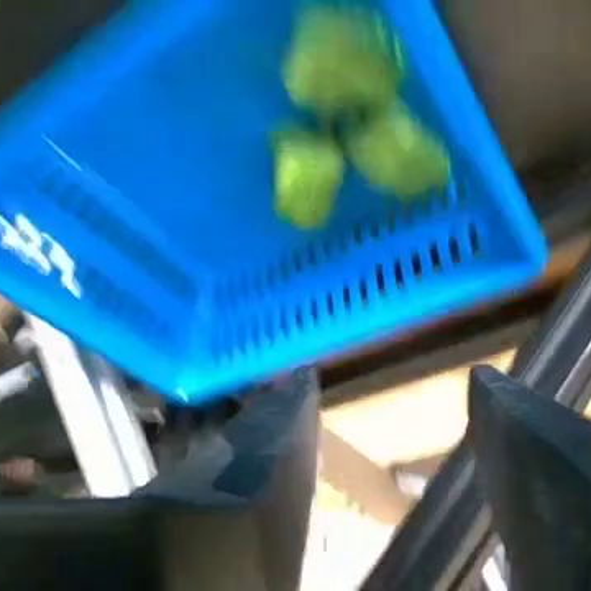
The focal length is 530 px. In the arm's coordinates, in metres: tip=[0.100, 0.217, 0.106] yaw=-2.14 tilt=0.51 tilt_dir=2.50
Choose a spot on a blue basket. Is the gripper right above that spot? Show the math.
Blue basket: pixel (229, 261)
Where the gripper would land: (400, 128)
Error right in the picture ~ -0.071 m
Error up in the picture ~ -0.079 m
Picture right, in the arm's axes = (cos(yaw), sin(yaw)) = (cos(-2.14), sin(-2.14)) = (-0.539, -0.842)
Picture up, in the arm's axes = (-sin(yaw), cos(yaw)) = (0.842, -0.539)
Move = error right * picture right + error up * picture up = -0.071 * (-0.539, -0.842) + (-0.079) * (0.842, -0.539) = (-0.028, 0.102) m
Goal = tip + move = (0.100, 0.217) + (-0.028, 0.102) = (0.072, 0.319) m
Length of the move = sqrt((-0.028)**2 + 0.102**2) = 0.106 m
Lined up (within 0.02 m)? 0.106 >= 0.02, so no
